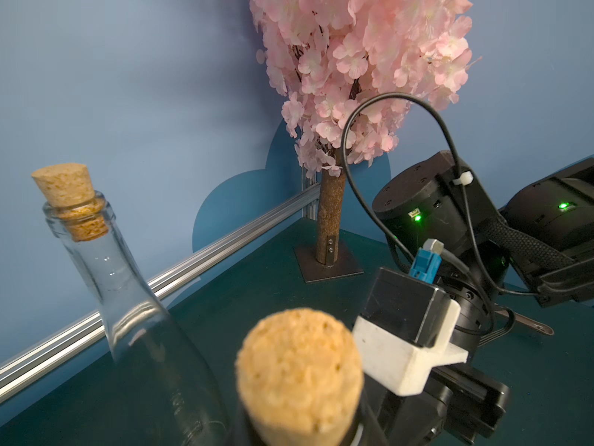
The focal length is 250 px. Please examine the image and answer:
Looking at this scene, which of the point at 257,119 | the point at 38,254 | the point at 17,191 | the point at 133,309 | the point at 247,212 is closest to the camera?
the point at 133,309

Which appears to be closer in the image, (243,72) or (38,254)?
(38,254)

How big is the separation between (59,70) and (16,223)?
18.5 centimetres

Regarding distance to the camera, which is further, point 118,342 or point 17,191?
point 17,191

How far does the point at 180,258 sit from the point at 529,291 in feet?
1.752

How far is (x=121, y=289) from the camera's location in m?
0.158

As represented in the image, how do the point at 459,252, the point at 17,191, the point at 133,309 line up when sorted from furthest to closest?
the point at 17,191
the point at 459,252
the point at 133,309

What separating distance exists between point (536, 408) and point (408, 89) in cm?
45.8

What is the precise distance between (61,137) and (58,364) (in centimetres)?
28.7

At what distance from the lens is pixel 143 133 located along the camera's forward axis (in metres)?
0.411

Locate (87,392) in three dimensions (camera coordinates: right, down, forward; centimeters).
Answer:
(-31.7, 23.9, 36.5)

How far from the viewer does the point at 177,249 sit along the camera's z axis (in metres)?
0.504

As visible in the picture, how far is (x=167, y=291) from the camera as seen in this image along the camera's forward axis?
1.499 ft

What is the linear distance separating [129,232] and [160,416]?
32.3 cm

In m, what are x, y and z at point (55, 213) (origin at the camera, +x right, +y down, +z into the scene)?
(-0.126, -0.004, 0.133)

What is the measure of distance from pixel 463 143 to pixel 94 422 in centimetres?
81.0

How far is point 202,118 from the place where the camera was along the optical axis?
1.591 ft

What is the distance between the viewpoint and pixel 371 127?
417mm

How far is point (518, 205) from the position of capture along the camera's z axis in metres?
0.210

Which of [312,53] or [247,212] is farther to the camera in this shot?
[247,212]

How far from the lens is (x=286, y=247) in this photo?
0.673 m

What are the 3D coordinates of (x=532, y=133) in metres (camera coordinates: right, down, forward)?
(0.461, -0.162, 0.491)

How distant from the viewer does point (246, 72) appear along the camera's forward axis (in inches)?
21.14
